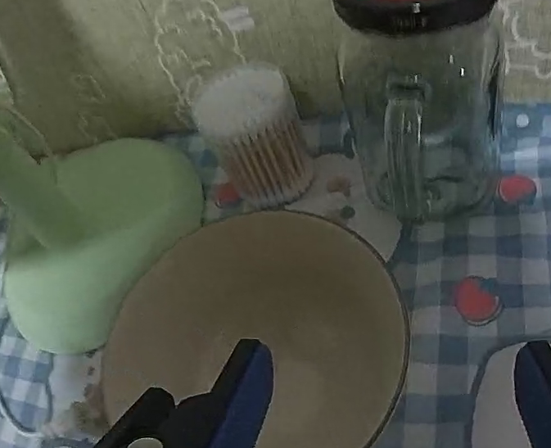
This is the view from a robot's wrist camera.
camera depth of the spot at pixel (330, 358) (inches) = 8.2
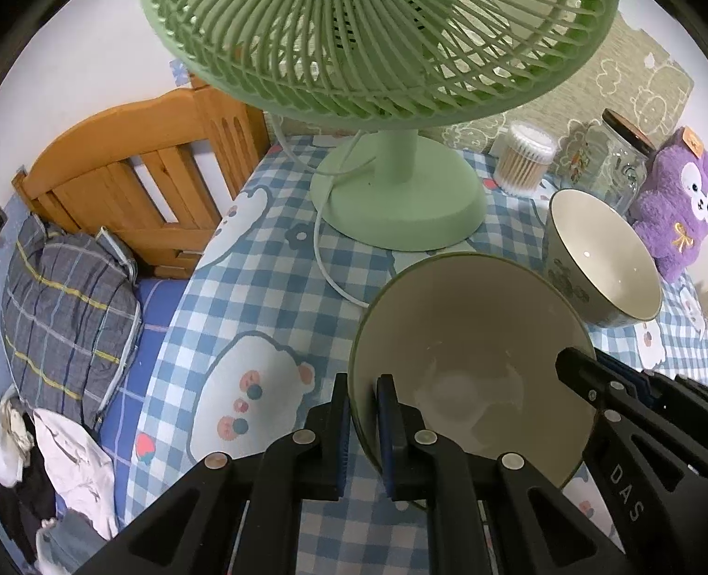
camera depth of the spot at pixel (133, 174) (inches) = 15.4
